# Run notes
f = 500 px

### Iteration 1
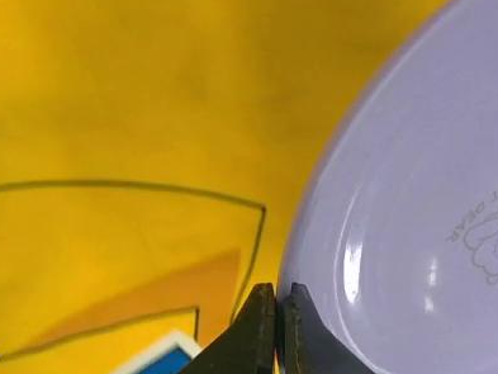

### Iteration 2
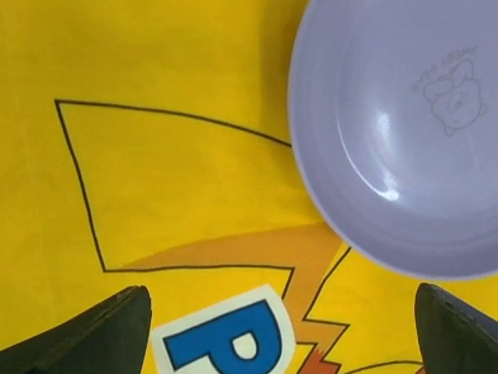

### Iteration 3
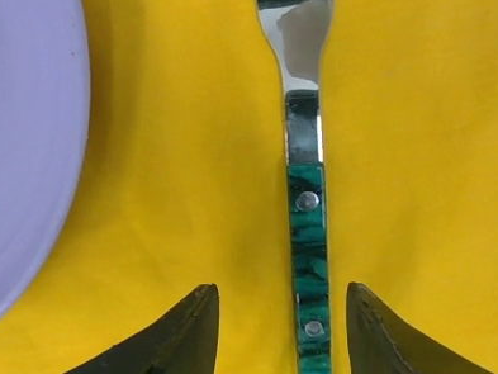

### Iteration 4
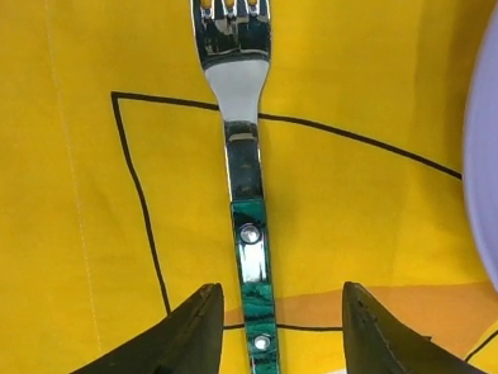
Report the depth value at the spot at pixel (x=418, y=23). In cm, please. 15.6 cm.
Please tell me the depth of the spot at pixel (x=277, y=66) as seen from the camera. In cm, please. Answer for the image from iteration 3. 15.5 cm.
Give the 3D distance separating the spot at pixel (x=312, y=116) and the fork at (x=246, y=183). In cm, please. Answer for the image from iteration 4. 3.1 cm.
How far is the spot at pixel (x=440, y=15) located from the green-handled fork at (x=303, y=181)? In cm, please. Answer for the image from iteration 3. 6.5 cm.
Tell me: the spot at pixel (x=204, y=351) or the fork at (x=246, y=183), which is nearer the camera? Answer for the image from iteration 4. The spot at pixel (x=204, y=351).
